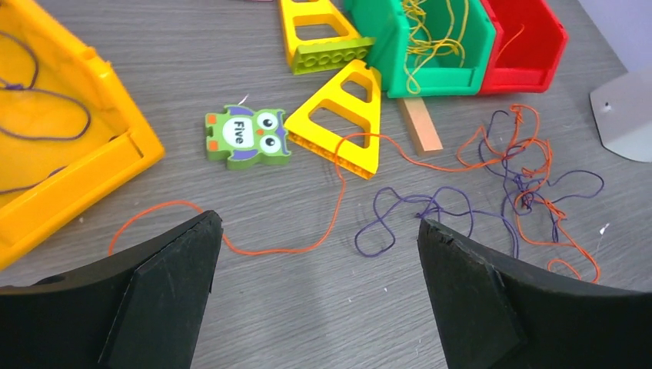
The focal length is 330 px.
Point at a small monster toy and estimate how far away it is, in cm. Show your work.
Position in the image: (245, 132)
Endpoints: (206, 140), (287, 132)
Apparent span = sqrt((287 - 206)**2 + (140 - 132)**2) = 81 px
Actual span ~ 6.8 cm
Distance from the camera = focal length * actual span / apparent span = 330 * 6.8 / 81 = 27.7 cm
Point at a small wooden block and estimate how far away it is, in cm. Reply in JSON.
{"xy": [427, 142], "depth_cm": 34.8}
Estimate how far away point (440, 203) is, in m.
0.34
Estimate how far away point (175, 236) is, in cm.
11.1
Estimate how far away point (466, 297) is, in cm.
9.8
